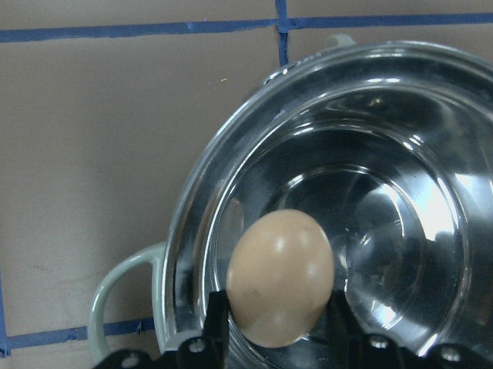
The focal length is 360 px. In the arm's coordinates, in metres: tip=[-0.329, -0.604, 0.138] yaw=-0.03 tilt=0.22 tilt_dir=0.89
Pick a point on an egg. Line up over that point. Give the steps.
Egg: at (280, 278)
Where the gripper would land: (276, 313)
Error right in the image ≈ -0.002 m
Error up in the image ≈ 0.019 m
Image right, in the arm's axes = (cos(yaw), sin(yaw)) = (cos(-0.03), sin(-0.03)) = (1.000, -0.030)
Image up, in the arm's axes = (-sin(yaw), cos(yaw)) = (0.030, 1.000)
Move = error right × image right + error up × image up = -0.002 × (1.000, -0.030) + 0.019 × (0.030, 1.000) = (-0.001, 0.019) m
New position = tip + move = (-0.329, -0.604) + (-0.001, 0.019) = (-0.330, -0.585) m
Length of the move = √((-0.001)² + 0.019²) = 0.019 m
Lined up before the move (within 0.02 m)? 0.019 < 0.02, so yes
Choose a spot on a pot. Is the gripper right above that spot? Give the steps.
Pot: at (432, 138)
Where the gripper would land: (276, 313)
Error right in the image ≈ 0.121 m
Error up in the image ≈ 0.093 m
Image right, in the arm's axes = (cos(yaw), sin(yaw)) = (cos(-0.03), sin(-0.03)) = (1.000, -0.030)
Image up, in the arm's axes = (-sin(yaw), cos(yaw)) = (0.030, 1.000)
Move = error right × image right + error up × image up = 0.121 × (1.000, -0.030) + 0.093 × (0.030, 1.000) = (0.124, 0.089) m
New position = tip + move = (-0.329, -0.604) + (0.124, 0.089) = (-0.205, -0.515) m
Length of the move = √(0.124² + 0.089²) = 0.153 m
Lined up (within 0.02 m)? 0.153 ≥ 0.02, so no
